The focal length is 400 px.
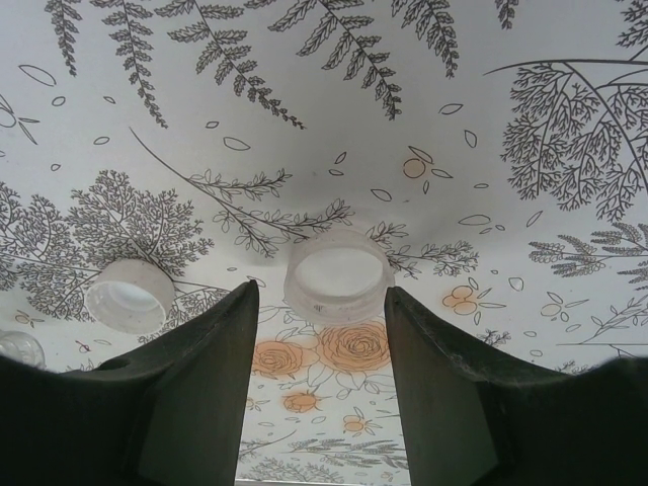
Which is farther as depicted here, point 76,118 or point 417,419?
point 76,118

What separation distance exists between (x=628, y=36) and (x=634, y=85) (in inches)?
0.58

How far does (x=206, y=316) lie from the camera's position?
0.354 feet

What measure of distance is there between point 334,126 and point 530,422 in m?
0.097

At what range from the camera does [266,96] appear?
0.119 meters

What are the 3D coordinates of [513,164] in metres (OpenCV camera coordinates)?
(0.062, -0.025, 0.130)

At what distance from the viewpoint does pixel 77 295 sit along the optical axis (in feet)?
0.560

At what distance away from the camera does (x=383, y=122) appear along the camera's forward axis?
4.84 inches

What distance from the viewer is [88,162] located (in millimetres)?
133

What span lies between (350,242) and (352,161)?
1.26 inches

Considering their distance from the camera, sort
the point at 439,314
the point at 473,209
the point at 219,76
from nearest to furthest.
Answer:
the point at 219,76, the point at 473,209, the point at 439,314

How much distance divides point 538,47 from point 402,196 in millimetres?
58

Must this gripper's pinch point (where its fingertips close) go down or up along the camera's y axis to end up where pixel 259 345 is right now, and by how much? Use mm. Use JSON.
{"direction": "down", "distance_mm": 30}

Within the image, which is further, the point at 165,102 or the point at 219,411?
the point at 165,102

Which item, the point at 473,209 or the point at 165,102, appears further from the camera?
the point at 473,209

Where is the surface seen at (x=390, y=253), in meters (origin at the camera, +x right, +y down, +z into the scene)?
(0.025, 0.005, 0.154)

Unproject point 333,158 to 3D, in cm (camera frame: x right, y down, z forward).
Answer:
(0.2, -2.7, 13.0)

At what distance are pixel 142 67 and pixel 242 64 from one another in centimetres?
2.9

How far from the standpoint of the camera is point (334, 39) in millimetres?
109

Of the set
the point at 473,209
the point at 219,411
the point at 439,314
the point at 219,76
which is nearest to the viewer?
the point at 219,411

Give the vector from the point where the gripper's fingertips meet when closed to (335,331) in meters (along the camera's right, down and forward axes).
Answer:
(0.006, 0.022, 0.032)

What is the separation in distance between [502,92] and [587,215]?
59mm

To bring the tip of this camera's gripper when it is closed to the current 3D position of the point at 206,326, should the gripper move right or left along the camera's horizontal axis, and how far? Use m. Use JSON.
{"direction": "left", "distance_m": 0.028}

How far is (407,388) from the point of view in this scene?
0.107 metres

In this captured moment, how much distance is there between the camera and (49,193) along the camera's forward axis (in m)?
0.141

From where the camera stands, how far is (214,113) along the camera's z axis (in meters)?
0.122

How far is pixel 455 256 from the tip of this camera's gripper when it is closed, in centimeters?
5.3
